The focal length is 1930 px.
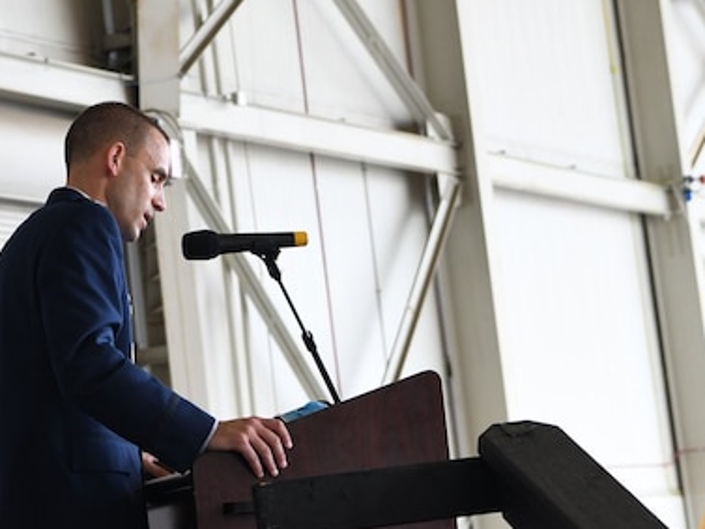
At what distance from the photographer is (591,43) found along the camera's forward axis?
16.7m

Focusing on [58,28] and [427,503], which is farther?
[58,28]

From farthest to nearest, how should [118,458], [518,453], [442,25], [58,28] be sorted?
1. [442,25]
2. [58,28]
3. [118,458]
4. [518,453]

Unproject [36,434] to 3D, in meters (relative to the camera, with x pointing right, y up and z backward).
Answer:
(-0.49, -0.26, -2.96)

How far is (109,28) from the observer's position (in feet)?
37.4

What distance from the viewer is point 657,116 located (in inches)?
665

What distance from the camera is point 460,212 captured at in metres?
14.1

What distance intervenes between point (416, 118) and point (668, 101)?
3.52 meters

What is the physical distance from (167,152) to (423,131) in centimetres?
1101

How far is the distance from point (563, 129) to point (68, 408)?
1336cm

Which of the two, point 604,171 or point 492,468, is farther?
point 604,171

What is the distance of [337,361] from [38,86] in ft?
11.5

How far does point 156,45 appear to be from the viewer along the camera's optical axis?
11110 millimetres

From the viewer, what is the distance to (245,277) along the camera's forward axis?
39.5ft

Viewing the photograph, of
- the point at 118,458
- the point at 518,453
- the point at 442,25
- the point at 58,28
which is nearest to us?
the point at 518,453

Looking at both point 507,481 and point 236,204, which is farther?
point 236,204

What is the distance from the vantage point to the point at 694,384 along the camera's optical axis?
1652cm

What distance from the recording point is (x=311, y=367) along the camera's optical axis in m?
12.5

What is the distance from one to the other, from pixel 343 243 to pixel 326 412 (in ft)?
34.3

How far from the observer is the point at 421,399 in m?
2.90

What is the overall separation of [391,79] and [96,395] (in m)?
11.1

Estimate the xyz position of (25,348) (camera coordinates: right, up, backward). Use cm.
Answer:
(-51, -13, -301)

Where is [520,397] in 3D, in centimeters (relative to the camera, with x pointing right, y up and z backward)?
(124, -98, -1427)
